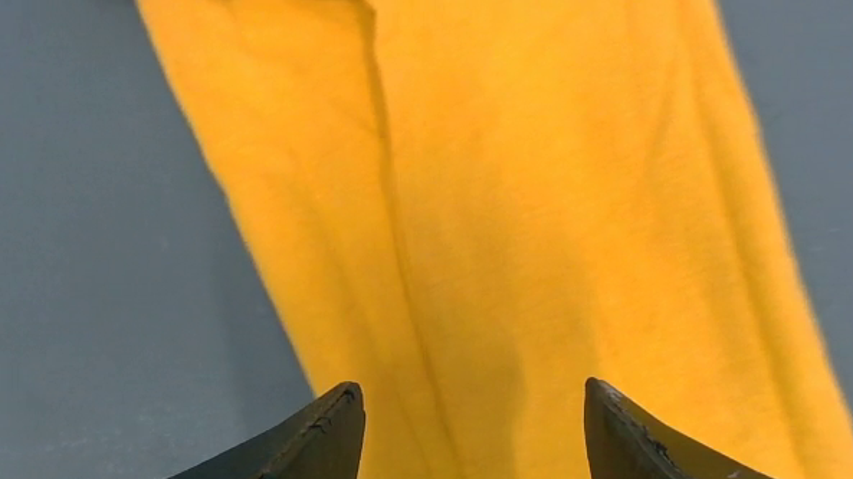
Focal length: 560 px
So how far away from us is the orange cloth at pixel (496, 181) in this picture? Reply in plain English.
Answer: The distance from the camera to the orange cloth is 182 mm.
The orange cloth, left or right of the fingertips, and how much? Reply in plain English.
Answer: The side offset from the fingertips to the orange cloth works out to 8 mm right.
